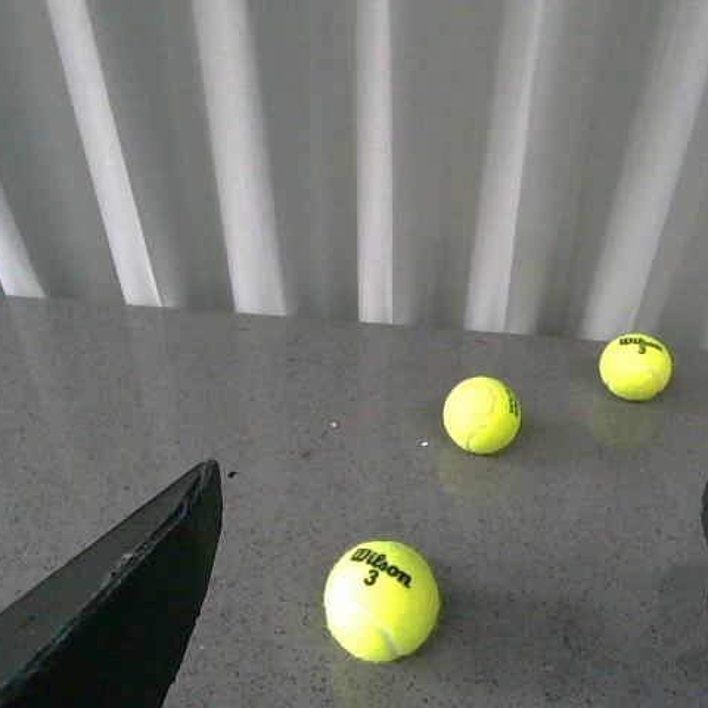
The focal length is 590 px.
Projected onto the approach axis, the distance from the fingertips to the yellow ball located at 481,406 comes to 32.9 cm.
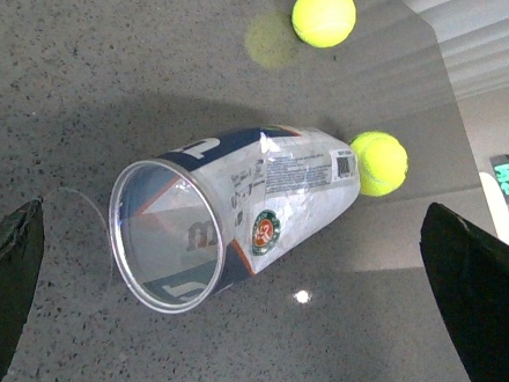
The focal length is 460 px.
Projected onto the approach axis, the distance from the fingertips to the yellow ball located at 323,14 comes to 39.9 cm.
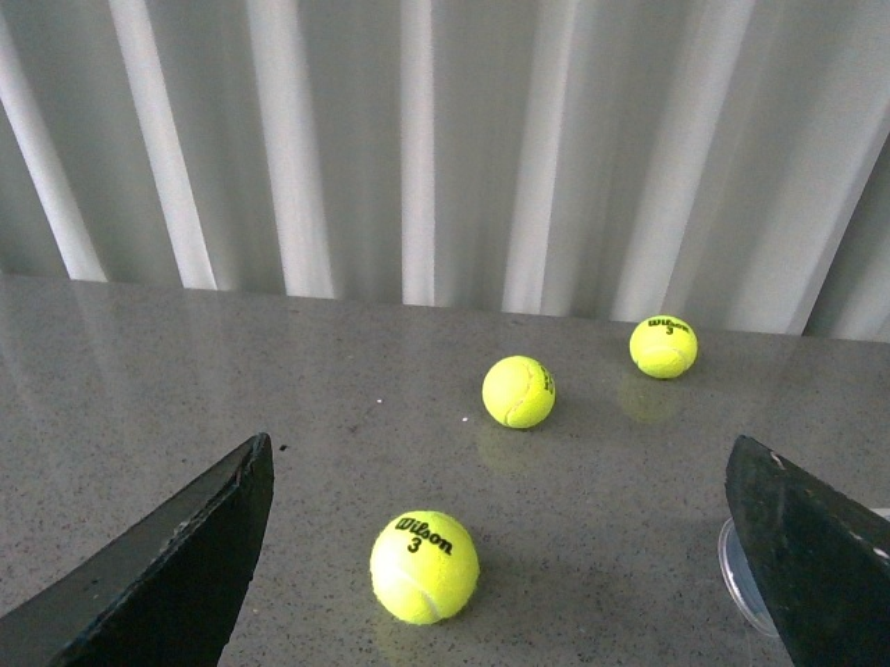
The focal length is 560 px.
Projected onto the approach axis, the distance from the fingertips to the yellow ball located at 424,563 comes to 13.8 cm.
